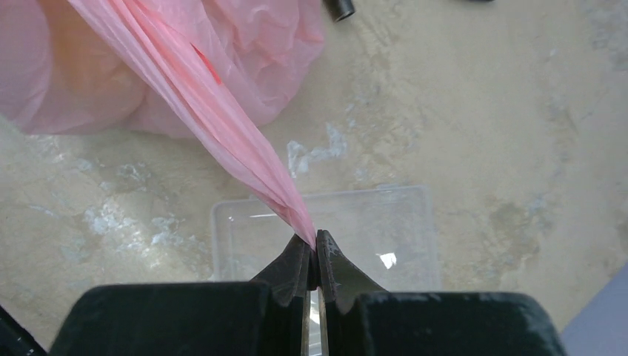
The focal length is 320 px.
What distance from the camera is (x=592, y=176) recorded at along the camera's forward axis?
387mm

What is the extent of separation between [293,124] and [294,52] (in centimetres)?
6.0

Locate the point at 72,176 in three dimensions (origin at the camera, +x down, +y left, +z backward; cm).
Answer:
(-0.5, 18.8, -24.1)

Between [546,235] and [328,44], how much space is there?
327 millimetres

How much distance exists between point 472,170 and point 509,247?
0.101 m

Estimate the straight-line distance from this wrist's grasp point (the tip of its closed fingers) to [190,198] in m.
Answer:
0.158

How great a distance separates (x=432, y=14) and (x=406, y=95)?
0.282ft

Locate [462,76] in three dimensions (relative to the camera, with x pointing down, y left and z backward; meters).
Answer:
(-0.109, -0.147, -0.330)

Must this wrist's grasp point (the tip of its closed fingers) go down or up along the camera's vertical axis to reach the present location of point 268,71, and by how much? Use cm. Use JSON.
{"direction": "up", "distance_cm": 11.8}

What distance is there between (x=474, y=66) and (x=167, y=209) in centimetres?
32.7

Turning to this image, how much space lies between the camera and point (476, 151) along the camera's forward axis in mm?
339

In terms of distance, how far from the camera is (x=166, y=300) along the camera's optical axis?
33 mm

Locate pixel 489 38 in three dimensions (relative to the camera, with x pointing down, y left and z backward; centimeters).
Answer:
(-15.3, -18.0, -33.7)

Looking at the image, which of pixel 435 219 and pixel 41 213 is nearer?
pixel 41 213

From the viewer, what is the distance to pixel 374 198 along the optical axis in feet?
1.015

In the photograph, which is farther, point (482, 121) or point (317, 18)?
point (482, 121)

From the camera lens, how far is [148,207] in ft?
0.842

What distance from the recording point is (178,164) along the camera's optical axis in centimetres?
26.1

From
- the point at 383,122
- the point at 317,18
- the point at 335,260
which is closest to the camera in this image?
the point at 335,260

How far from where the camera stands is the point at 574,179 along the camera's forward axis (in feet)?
1.244

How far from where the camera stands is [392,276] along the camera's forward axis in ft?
1.046

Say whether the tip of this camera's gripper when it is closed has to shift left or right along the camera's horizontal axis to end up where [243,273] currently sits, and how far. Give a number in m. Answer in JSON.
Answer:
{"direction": "left", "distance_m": 0.065}

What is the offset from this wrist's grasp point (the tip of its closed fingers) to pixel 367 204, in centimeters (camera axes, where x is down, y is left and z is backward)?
(-0.5, -4.7, -16.0)

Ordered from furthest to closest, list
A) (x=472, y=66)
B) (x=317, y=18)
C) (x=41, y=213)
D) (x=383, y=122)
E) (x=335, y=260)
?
(x=472, y=66)
(x=383, y=122)
(x=317, y=18)
(x=41, y=213)
(x=335, y=260)

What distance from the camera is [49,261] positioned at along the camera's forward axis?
24.0 cm

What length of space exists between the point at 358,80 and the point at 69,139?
0.242 meters

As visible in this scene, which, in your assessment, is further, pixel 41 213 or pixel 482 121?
pixel 482 121
